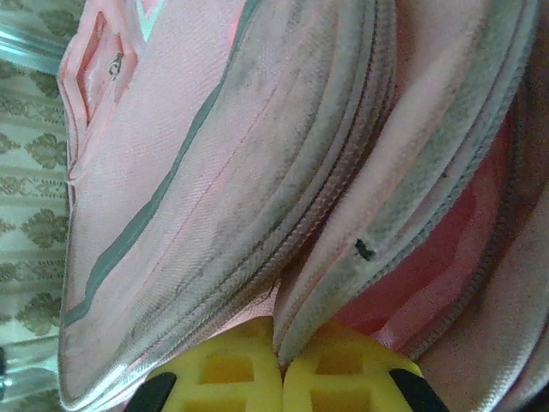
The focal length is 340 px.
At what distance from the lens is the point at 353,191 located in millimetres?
65

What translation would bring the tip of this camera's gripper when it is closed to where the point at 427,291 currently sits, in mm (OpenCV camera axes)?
(42, -11, 2)

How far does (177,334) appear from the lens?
0.086 m

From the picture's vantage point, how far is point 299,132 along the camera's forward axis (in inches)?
2.72

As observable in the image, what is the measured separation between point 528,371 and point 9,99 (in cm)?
75.1

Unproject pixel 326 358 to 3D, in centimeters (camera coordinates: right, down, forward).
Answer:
(1.0, 3.2, 7.0)

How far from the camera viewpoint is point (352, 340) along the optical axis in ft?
0.244

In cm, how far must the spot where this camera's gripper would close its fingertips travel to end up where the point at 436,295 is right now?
4.5

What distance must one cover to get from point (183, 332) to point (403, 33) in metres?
0.084

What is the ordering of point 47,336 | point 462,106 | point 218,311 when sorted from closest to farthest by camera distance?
point 462,106 < point 218,311 < point 47,336

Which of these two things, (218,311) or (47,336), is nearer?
(218,311)

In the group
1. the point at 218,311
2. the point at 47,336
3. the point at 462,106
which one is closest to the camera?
the point at 462,106

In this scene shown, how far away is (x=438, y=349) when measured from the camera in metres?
0.096

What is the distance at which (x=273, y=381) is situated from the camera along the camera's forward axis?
60mm

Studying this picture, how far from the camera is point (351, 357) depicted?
7.0 centimetres

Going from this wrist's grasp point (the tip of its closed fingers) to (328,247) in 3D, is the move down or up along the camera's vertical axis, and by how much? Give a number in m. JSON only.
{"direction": "up", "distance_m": 0.027}

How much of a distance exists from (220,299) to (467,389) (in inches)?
2.71

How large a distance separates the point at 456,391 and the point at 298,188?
7.2cm

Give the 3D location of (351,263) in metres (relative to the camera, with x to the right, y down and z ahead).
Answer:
(0.014, 0.011, 0.063)

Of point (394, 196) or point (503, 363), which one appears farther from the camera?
point (503, 363)

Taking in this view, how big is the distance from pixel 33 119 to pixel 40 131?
2.4 centimetres

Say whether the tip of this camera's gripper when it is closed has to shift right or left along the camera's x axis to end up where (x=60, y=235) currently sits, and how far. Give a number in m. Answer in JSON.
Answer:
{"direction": "left", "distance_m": 0.381}

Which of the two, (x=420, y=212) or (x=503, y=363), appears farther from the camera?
(x=503, y=363)

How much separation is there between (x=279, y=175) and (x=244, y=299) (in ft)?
0.099

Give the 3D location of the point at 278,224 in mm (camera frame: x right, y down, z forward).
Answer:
(0, 4, 73)

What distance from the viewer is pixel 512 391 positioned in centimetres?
8.2

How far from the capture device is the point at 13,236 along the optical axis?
1.758 ft
